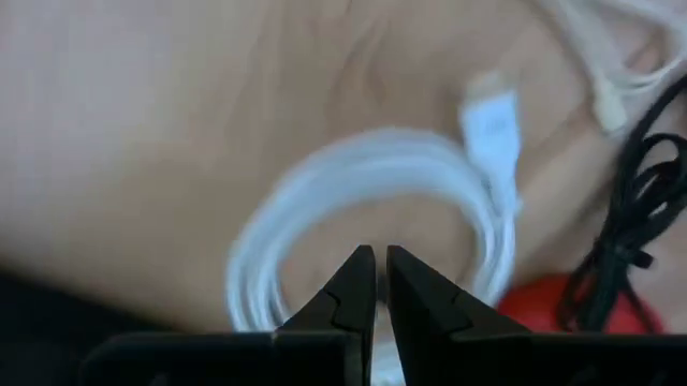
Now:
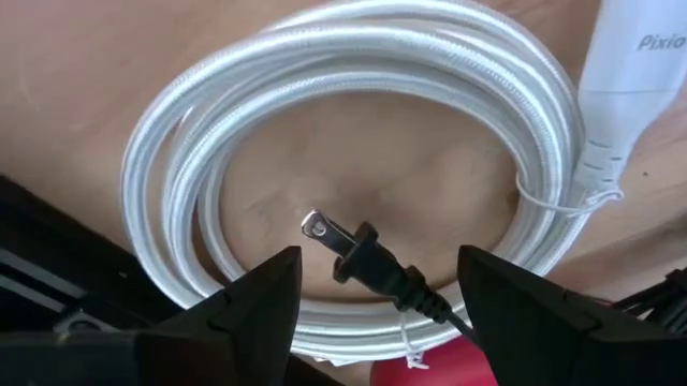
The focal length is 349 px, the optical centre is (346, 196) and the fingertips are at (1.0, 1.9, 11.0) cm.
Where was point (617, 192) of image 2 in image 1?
[519, 202]
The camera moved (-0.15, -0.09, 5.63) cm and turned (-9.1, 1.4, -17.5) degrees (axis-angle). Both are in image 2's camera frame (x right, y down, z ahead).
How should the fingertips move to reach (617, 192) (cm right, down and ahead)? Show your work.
Same point in image 1: (519, 202)
Lens distortion: small
Without the rotation = (519, 202) rotated by (9.1, -1.4, 17.5) degrees = (507, 197)
Parallax in x = 507 − 617 = -110 px
Pixels from centre = 507 − 346 = 161 px
Depth = (focal length × move right − pixels from centre × move ahead) ÷ parallax = (349 × (-0.15) − 161 × 5.63) ÷ (-110) = (-52.35 − 906.43) ÷ (-110) = -958.78 ÷ (-110) = 8.7 cm
Right of the camera = (x − centre x) × depth ÷ focal length = (617 − 346) × 8.7 ÷ 349 = 6.8 cm
Down from the camera = (y − centre y) × depth ÷ focal length = (192 − 196) × 8.7 ÷ 349 = -0.1 cm
From the fingertips = (right, down, depth) − fingertips = (6.8, -0.1, 8.7) − (1.0, 1.9, 11.0) = (5.8, -2.0, -2.3) cm
Would closing now pinch that exact spot? no
